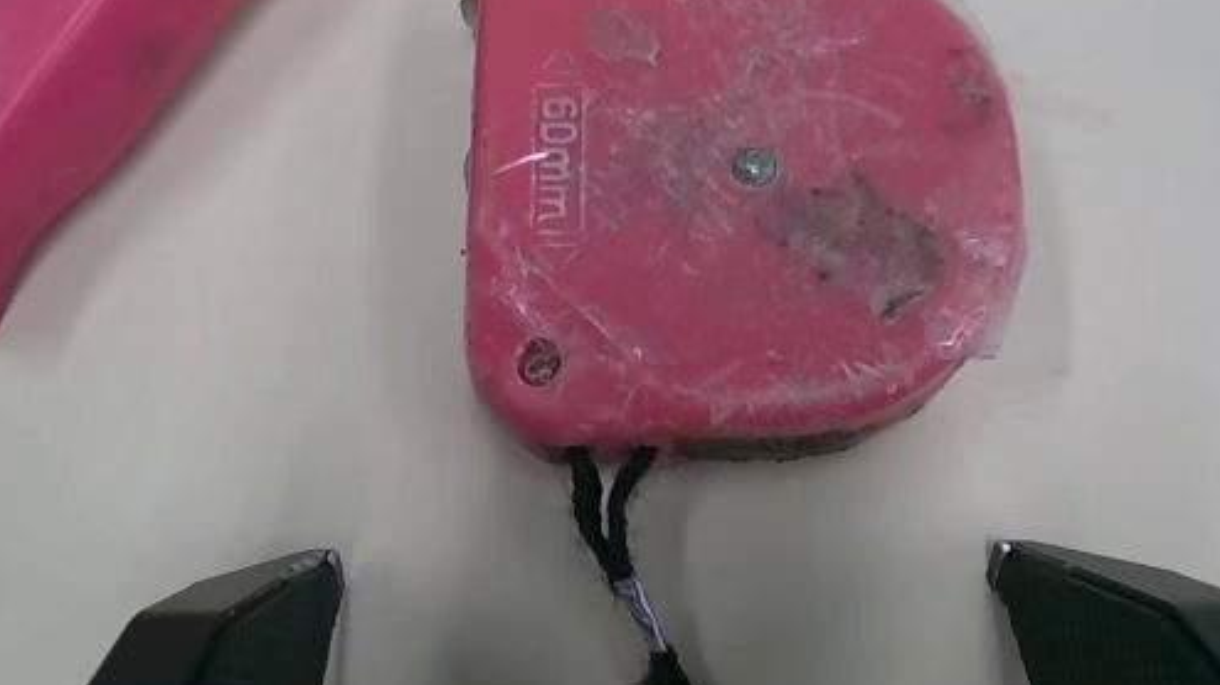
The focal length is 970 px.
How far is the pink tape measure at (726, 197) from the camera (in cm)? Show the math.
True span ≈ 5.3 cm
Opposite edges: (469, 197), (1021, 197)
Span in pixels = 1021 - 469 = 552 px
Depth = focal length · true span / span in pixels = 970 · 5.3 / 552 = 9.3 cm
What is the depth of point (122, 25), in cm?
10.0
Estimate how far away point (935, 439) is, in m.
0.104
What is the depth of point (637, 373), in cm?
8.8
